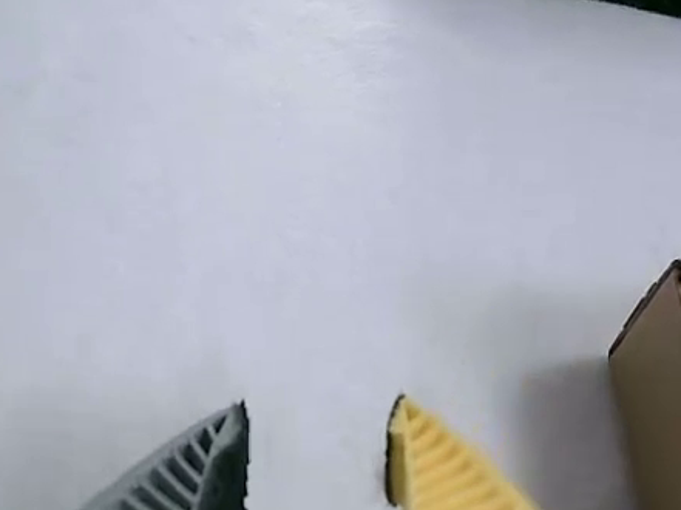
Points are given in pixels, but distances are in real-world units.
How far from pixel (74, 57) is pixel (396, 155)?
0.152 m.

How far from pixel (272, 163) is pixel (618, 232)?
0.136 m.

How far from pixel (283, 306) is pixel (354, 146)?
0.086 m.

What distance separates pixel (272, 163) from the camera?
0.281 m.

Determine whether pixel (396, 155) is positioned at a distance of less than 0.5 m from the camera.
Yes.

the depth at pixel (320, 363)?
0.224 m.

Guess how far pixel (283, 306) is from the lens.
0.237 m.

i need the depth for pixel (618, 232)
0.272 m.

